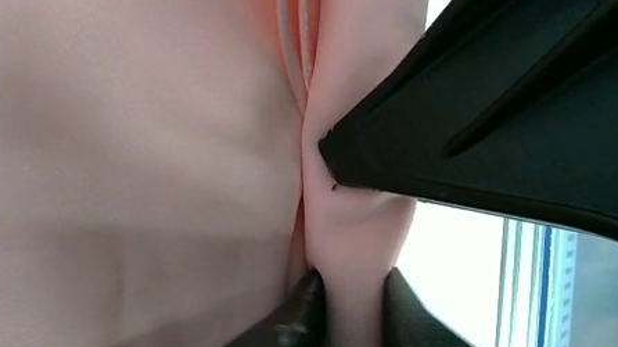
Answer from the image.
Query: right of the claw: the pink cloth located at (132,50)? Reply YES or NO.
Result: NO
